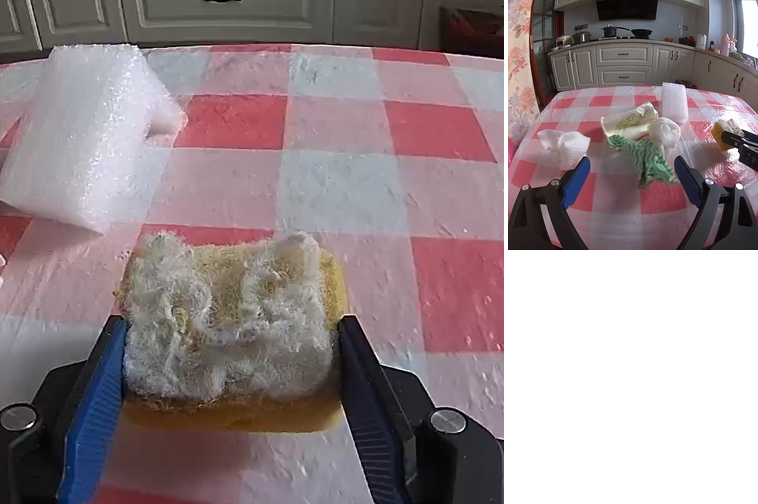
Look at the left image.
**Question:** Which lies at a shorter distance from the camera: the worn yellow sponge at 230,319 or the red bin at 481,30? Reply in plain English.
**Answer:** Should be the worn yellow sponge.

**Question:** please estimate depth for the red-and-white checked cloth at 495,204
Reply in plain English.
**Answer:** I'd say 20.0 cm.

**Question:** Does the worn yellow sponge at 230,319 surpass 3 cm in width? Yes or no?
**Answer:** Yes

